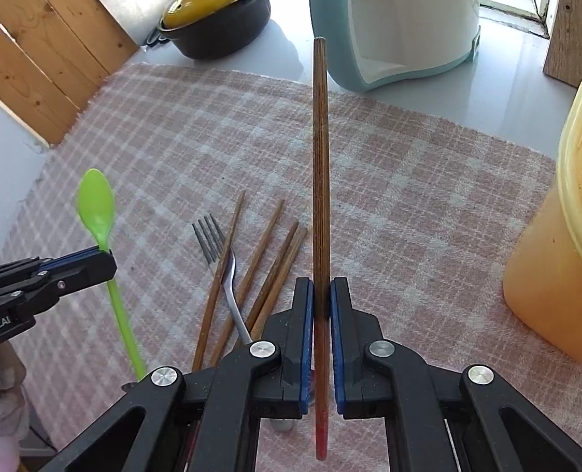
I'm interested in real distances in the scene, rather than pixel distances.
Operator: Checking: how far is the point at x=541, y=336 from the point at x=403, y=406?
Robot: I get 0.173 meters.
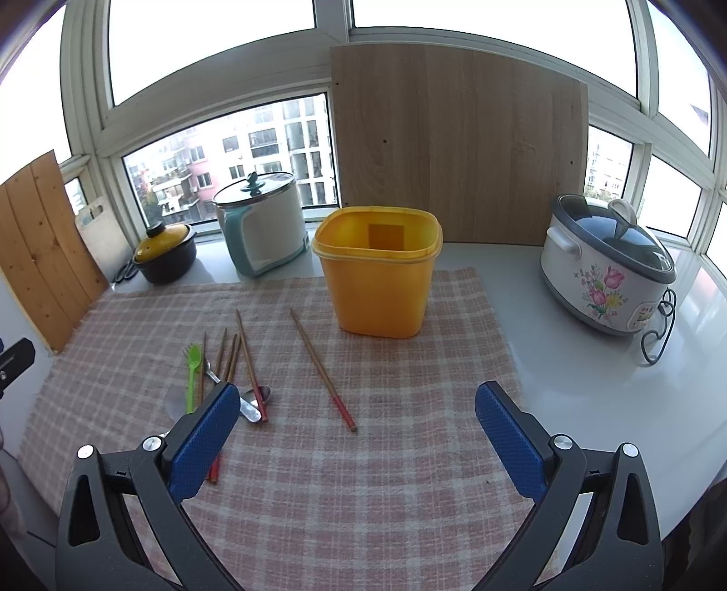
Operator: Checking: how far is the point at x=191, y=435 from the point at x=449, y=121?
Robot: I get 0.554 meters.
